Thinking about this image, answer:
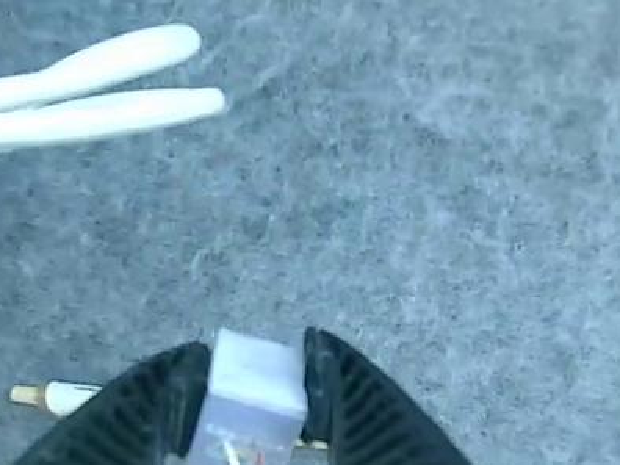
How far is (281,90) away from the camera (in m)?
0.209

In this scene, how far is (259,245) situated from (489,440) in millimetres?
95

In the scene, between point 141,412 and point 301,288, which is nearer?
point 141,412

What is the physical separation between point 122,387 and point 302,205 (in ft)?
0.379

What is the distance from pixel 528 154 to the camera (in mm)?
206

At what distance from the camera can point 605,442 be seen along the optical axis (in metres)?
0.221

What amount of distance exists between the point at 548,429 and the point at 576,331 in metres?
0.033

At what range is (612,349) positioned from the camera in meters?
0.215

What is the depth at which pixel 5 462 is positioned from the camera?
0.805 ft

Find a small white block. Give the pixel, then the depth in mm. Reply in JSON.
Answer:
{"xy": [235, 461], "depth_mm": 116}

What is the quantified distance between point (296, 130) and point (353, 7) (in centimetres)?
3.9

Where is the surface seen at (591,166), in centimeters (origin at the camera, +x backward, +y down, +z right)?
(-20.5, -1.9, 8.0)

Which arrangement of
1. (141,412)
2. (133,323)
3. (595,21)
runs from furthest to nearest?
(133,323), (595,21), (141,412)

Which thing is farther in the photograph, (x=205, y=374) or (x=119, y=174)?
(x=119, y=174)

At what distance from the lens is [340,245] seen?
0.712ft

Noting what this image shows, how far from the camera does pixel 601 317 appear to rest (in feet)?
0.699

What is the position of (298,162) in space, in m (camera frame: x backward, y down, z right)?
(-0.213, -0.021, -0.004)

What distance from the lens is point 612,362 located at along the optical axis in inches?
8.48
